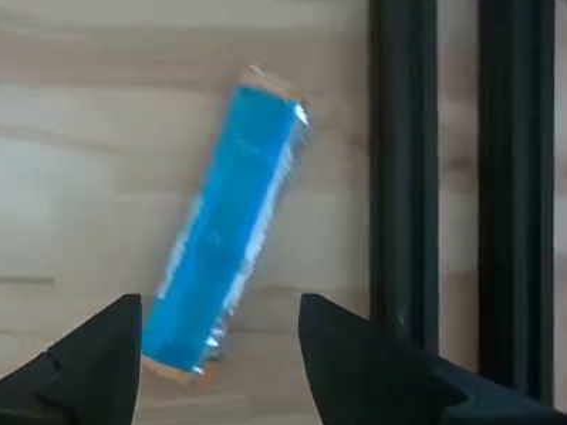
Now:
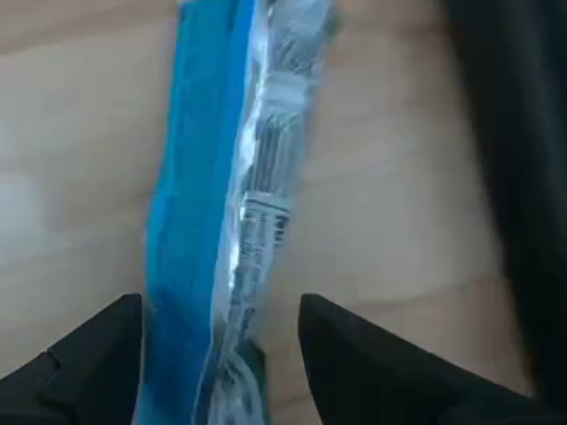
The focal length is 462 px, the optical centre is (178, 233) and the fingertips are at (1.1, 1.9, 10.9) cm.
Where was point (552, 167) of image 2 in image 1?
[403, 228]
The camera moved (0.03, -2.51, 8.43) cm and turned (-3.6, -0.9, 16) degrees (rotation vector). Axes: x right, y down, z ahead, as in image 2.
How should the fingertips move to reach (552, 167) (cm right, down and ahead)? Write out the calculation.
Match in image 1: (403, 228)
Lens distortion: small
With the camera's turn undone = (403, 228) rotated by (3.6, 0.9, -16) degrees = (399, 135)
Parallax in x = 399 − 552 = -153 px
Pixels from centre = 399 − 178 = 221 px
Depth = (focal length × move right − pixels from centre × move ahead) / parallax = (462 × 0.03 − 221 × 8.43) / (-153) = (13.86 − 1863.03) / (-153) = -1849.17 / (-153) = 12.1 cm
Right of the camera = (x − centre x) × depth / focal length = (552 − 178) × 12.1 / 462 = 9.8 cm
Down from the camera = (y − centre y) × depth / focal length = (167 − 233) × 12.1 / 462 = -1.7 cm
From the fingertips = (right, down, depth) − fingertips = (9.8, -1.7, 12.1) − (1.1, 1.9, 10.9) = (8.7, -3.6, 1.2) cm
Between the fingers? no
